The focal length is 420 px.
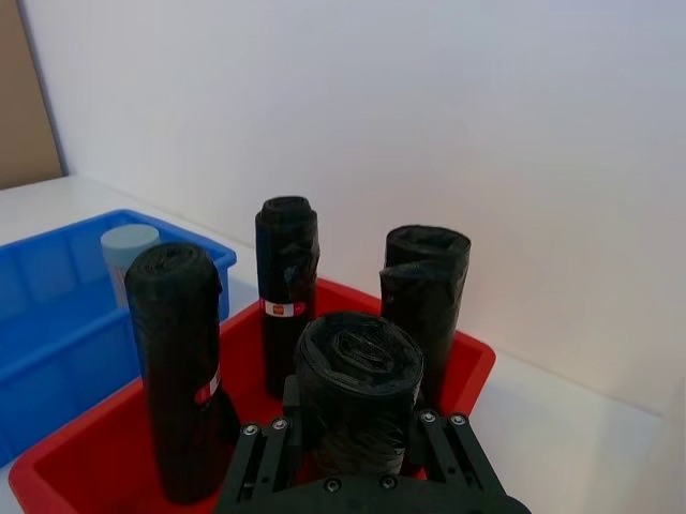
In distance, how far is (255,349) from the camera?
33.2 cm

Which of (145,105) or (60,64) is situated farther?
(60,64)

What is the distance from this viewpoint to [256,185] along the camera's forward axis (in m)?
0.508

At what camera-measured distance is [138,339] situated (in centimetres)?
20.1

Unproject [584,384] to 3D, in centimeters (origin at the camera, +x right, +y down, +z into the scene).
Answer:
(21.5, 11.3, 37.0)

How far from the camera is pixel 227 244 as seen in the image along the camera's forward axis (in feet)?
1.857

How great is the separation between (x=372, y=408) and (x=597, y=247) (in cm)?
27.2

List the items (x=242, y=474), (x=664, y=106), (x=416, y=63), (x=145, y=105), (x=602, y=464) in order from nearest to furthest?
(x=242, y=474) → (x=664, y=106) → (x=602, y=464) → (x=416, y=63) → (x=145, y=105)

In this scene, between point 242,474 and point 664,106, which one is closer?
point 242,474

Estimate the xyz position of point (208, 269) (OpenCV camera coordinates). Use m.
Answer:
(-0.063, 0.006, 0.200)

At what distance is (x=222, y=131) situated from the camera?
1.652ft

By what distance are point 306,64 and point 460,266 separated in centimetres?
28.2

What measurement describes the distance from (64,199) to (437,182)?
23.17 inches

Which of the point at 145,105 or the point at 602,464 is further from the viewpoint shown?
the point at 145,105

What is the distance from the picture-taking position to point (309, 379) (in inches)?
5.56

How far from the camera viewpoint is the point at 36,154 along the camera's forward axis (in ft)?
2.348

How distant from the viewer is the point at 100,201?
0.651 m

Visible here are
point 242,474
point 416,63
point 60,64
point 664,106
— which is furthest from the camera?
point 60,64

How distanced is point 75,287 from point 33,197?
323 mm

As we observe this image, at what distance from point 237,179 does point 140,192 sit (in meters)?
0.227

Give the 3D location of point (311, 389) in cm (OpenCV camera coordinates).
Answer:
(-1.0, 4.4, 14.2)

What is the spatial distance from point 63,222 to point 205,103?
0.908 feet

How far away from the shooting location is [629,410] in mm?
346
